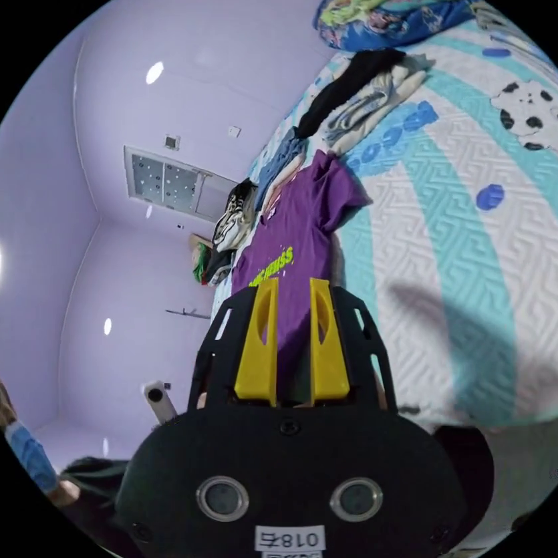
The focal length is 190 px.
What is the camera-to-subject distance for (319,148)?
1.514ft

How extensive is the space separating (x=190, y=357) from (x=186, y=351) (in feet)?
0.377

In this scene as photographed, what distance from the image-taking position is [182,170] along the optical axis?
5.506 feet

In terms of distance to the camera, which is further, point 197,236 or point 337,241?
point 197,236

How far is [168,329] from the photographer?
2.533m

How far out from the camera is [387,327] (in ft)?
0.570

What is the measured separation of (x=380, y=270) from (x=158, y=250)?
3.373m

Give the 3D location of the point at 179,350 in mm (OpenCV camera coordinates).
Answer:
(-1524, 1061, 2520)

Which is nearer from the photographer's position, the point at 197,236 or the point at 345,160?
the point at 345,160

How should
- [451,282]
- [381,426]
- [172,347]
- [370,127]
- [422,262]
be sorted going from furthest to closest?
[172,347], [370,127], [422,262], [451,282], [381,426]

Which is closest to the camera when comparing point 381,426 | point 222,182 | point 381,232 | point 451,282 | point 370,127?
point 381,426

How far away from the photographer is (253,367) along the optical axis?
67mm

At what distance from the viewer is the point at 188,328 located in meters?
2.692

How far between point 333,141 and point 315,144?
0.181m

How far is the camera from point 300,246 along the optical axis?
1.314 feet

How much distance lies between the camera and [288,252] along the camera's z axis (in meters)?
0.446

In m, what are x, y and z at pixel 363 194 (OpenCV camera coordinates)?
(0.134, -0.138, 0.265)

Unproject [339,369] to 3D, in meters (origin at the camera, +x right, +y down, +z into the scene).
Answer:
(0.022, 0.035, 0.064)

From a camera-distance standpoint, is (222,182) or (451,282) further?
(222,182)

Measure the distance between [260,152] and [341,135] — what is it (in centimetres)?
142.1

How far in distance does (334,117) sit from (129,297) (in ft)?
10.541

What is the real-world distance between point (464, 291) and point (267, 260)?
1.631ft

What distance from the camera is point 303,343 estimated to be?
0.304 meters
